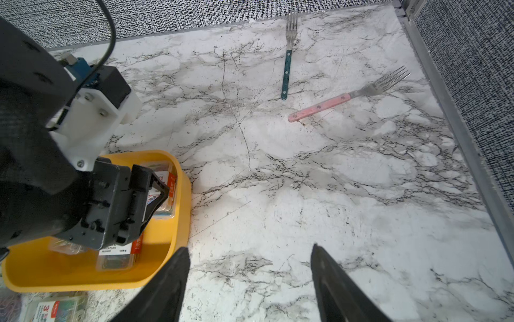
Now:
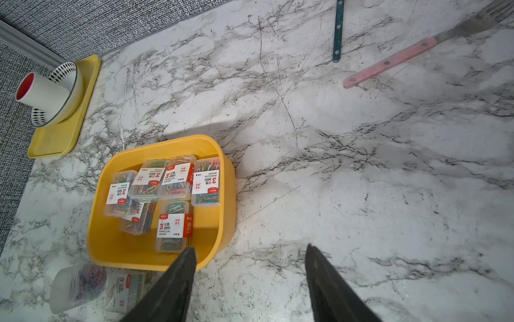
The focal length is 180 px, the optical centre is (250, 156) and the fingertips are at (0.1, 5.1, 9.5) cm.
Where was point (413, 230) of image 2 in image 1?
[332, 237]
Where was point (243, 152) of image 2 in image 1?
[201, 169]
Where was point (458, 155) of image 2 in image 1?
[361, 180]
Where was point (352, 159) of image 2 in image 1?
[292, 179]
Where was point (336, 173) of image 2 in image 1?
[280, 191]
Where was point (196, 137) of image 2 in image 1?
[154, 151]
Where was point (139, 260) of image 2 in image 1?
[74, 282]
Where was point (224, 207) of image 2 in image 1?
[178, 220]
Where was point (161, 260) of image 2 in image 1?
[103, 279]
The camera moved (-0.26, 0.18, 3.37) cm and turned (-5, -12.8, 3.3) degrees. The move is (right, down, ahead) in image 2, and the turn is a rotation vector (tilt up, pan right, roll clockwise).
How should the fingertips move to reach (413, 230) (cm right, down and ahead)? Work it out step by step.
In image 1: (332, 237)
Lens distortion: small
Corrected for the turn = (332, 237) rotated by (5, 12.8, -3.3) degrees = (388, 222)
Shift in x = 388 - 413 = -25 px
Pixels from centre = 388 - 250 = 138 px
Depth = (focal length * move right - pixels from centre * move ahead) / shift = (180 * (-0.26) - 138 * 3.37) / (-25) = (-46.8 - 465.06) / (-25) = -511.86 / (-25) = 20.5 cm
Right of the camera: about 18.7 cm
Down from the camera: about 7.9 cm
From the fingertips = (right, down, depth) - fingertips = (18.7, 7.9, 20.5) - (0.1, 5.1, 9.5) = (18.6, 2.8, 11.0) cm
Would closing now pinch that exact spot? no
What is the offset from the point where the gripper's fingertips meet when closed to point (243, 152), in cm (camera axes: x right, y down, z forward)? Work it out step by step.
In image 1: (201, 169)
Lens distortion: small
Corrected for the turn = (201, 169) rotated by (5, 12.8, -3.3) degrees = (243, 155)
Shift in y = 155 - 152 = 3 px, too small to triangulate
Depth by eye: about 30.6 cm
Right of the camera = (x - centre x) * depth / focal length = (243 - 250) * 30.6 / 180 = -1.2 cm
Down from the camera = (y - centre y) * depth / focal length = (152 - 156) * 30.6 / 180 = -0.7 cm
From the fingertips = (right, down, depth) - fingertips = (-1.2, -0.7, 30.6) - (0.1, 5.1, 9.5) = (-1.3, -5.8, 21.1) cm
Would closing now pinch that exact spot? no
